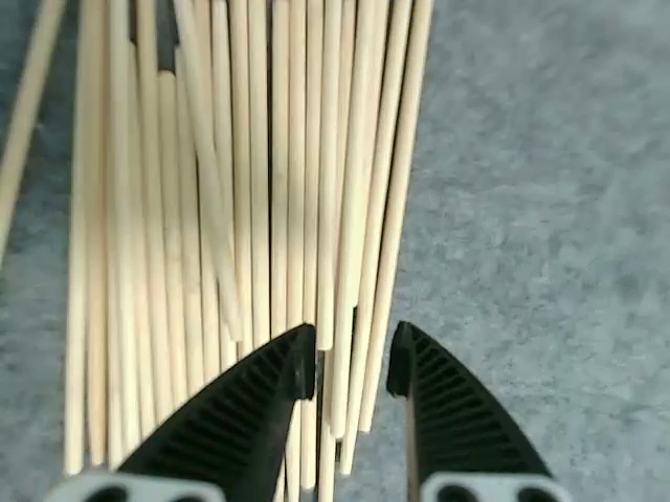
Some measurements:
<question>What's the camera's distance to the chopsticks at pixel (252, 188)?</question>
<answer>about 15.8 centimetres</answer>
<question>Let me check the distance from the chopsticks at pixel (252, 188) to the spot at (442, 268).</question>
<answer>about 7.5 centimetres</answer>
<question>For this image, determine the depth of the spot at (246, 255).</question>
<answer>about 15.9 centimetres</answer>
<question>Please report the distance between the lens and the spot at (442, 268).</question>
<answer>about 17.7 centimetres</answer>
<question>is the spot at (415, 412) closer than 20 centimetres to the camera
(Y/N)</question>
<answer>Y</answer>
